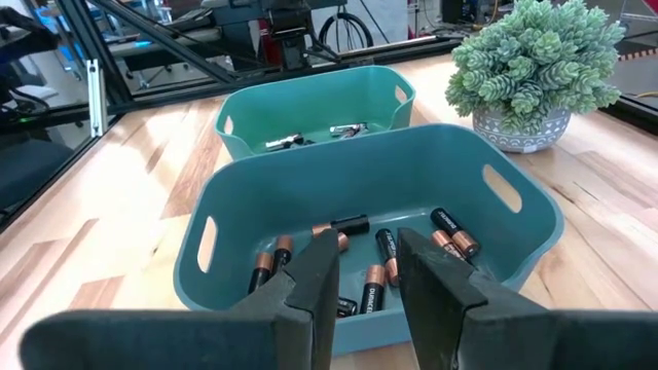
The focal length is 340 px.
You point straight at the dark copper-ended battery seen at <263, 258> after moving 2.5 inches left and 3.4 inches down.
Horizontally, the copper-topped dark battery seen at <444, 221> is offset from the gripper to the right.
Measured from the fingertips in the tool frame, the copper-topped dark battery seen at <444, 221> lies 3.1 inches right, 2.4 inches down and 5.6 inches forward.
